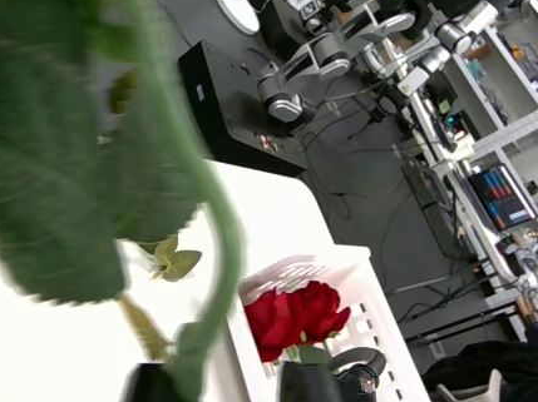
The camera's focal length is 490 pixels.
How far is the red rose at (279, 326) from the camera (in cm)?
55.6
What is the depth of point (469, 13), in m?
1.984
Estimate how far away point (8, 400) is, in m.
0.376
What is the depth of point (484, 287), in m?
4.516
